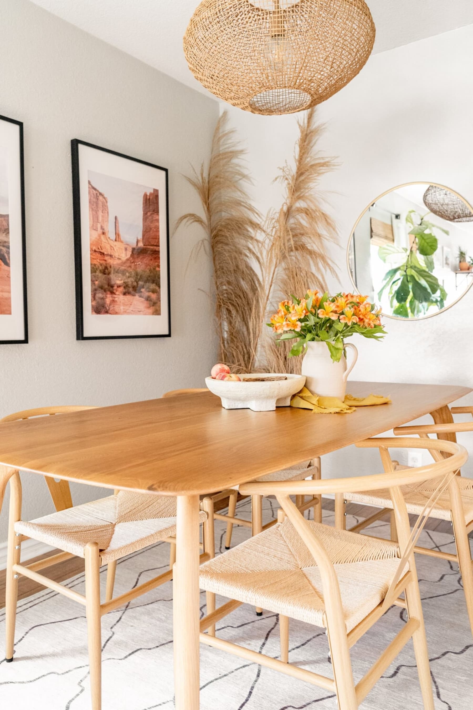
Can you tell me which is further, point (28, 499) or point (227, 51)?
point (28, 499)

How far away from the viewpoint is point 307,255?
3383 mm

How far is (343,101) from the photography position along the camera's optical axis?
325cm

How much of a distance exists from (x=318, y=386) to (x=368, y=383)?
2.63ft

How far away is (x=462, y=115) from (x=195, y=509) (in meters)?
2.72

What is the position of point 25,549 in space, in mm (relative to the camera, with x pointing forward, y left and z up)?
(2500, 971, -895)

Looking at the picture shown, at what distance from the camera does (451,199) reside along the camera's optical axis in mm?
2902

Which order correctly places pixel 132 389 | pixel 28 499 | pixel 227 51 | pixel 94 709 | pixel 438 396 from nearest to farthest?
pixel 94 709 → pixel 227 51 → pixel 438 396 → pixel 28 499 → pixel 132 389

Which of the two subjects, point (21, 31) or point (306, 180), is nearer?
point (21, 31)

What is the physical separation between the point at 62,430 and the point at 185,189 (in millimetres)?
2401

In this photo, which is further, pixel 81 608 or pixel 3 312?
pixel 3 312

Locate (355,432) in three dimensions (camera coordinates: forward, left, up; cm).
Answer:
(142, -31, -20)

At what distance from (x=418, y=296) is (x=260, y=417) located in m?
1.71

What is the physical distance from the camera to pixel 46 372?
2635 mm

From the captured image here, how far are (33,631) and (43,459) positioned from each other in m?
1.07

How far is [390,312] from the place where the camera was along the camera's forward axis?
3107 millimetres

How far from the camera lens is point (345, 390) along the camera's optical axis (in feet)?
6.81

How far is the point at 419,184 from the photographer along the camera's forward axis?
2.99 meters

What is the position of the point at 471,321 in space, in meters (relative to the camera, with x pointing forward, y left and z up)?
(2.88, -1.25, 0.18)

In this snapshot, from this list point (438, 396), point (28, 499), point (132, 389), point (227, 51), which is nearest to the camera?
point (227, 51)

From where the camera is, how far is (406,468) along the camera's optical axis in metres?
2.14

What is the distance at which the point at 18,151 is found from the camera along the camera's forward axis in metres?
2.45

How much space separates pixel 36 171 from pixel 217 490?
7.09 feet
